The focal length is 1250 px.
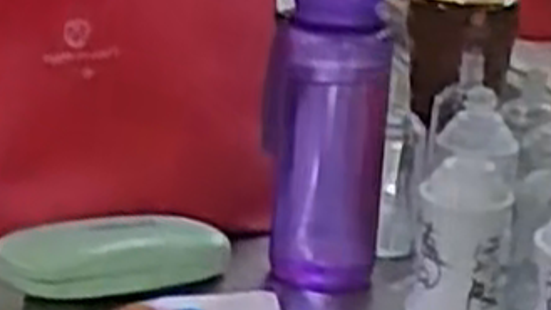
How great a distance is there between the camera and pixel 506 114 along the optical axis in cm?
87.8

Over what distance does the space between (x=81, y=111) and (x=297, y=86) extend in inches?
5.55

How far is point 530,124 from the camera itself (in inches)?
34.16

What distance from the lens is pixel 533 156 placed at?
82.5 cm

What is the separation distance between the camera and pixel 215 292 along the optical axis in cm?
76.3

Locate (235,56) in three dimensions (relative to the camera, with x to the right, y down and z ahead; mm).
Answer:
(-26, -63, 803)

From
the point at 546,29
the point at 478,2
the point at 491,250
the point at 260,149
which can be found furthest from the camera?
the point at 546,29

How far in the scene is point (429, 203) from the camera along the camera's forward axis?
2.443 ft

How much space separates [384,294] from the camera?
2.656 ft

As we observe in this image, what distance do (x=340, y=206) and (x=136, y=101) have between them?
15.6 centimetres

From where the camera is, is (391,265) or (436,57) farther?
(436,57)

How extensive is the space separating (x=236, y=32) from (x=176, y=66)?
0.145 ft

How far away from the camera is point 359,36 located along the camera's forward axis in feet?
2.424

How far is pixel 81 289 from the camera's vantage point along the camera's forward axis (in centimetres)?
74.1

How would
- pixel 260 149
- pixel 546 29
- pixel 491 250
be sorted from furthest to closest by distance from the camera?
pixel 546 29, pixel 260 149, pixel 491 250

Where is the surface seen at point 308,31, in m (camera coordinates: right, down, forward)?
(0.020, -0.075, 0.757)

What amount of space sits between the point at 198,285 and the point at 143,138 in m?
0.104

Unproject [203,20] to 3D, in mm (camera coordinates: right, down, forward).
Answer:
(-46, -85, 796)

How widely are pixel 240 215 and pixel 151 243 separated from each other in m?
0.083

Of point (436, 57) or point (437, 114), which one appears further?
point (436, 57)

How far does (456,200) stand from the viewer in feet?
2.402

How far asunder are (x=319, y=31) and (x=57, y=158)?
18.8 cm

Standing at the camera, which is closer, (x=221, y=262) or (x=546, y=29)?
(x=221, y=262)
